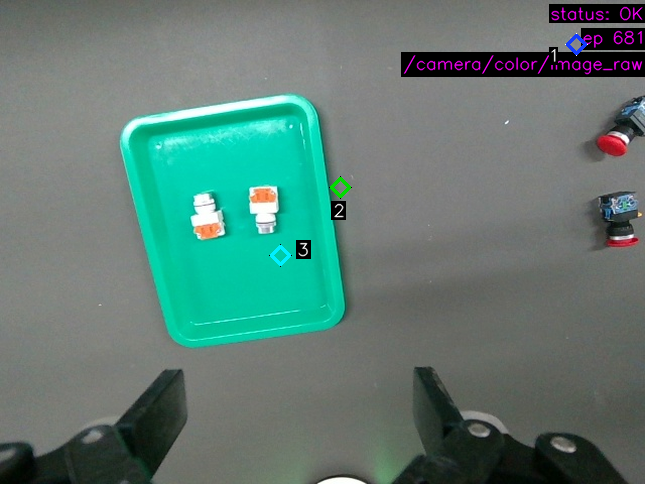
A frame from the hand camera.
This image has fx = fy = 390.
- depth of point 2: 55.7 centimeters
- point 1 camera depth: 51.8 centimeters
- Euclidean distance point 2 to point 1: 36.8 centimeters
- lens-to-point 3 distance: 57.7 centimeters
